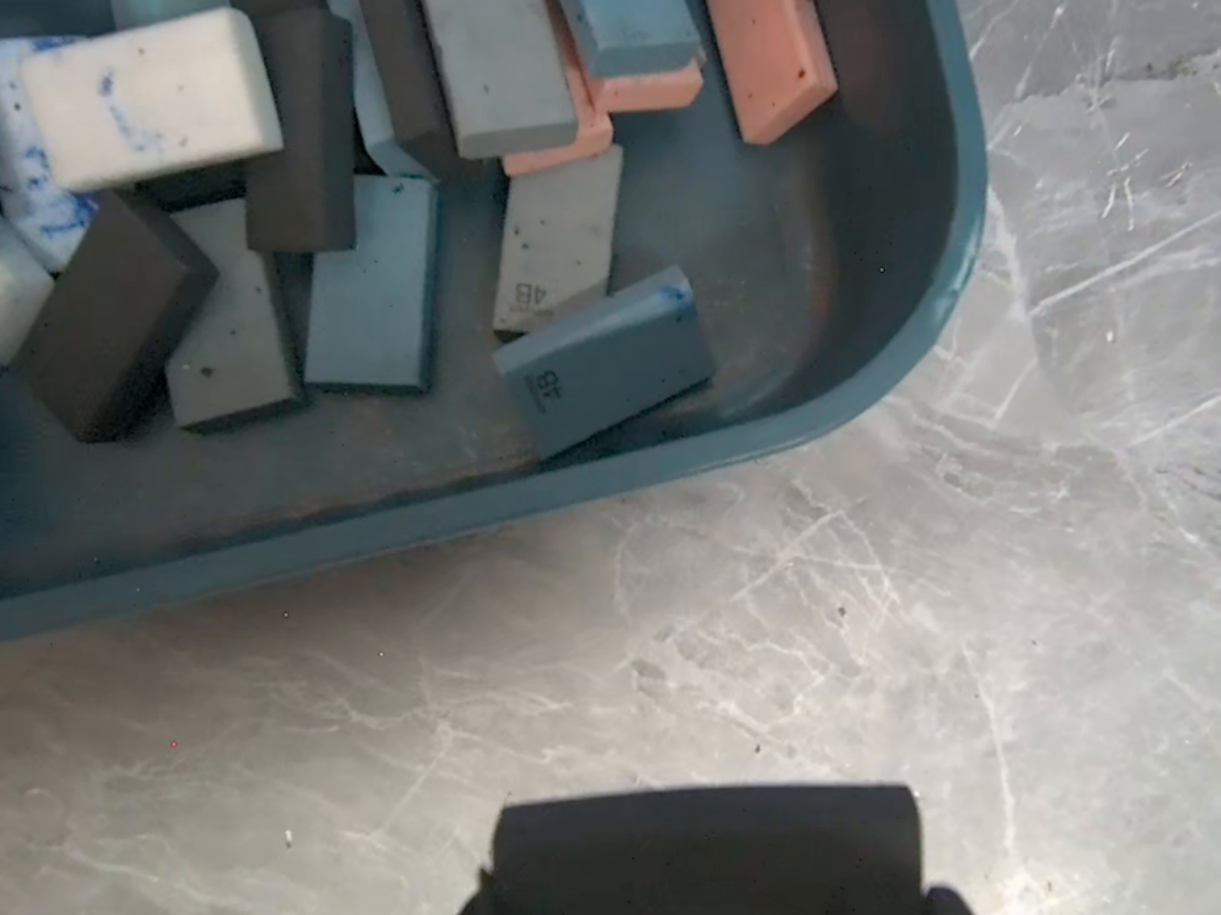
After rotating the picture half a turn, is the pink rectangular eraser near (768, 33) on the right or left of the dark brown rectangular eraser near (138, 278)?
left
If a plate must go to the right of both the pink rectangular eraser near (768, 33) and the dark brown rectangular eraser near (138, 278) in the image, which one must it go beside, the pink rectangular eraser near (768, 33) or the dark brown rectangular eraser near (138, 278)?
the pink rectangular eraser
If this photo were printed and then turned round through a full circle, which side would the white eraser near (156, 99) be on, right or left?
left
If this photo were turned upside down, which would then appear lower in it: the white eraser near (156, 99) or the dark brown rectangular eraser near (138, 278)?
the white eraser
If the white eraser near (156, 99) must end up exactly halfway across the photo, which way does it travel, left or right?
right
